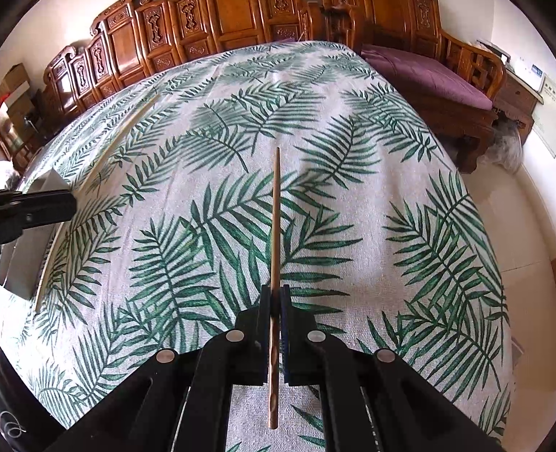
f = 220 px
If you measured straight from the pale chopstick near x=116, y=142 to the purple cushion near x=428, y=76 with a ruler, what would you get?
926 millimetres
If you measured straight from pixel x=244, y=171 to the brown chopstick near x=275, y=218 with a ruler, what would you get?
68 millimetres
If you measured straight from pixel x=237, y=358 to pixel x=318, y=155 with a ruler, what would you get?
176 millimetres
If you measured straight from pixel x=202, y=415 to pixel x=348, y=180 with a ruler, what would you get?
180 millimetres
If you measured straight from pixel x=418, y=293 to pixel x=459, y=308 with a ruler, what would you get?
38 millimetres
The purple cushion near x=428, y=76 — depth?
520 millimetres
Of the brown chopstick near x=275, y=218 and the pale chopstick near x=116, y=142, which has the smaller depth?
the brown chopstick
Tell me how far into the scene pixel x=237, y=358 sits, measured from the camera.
69 millimetres
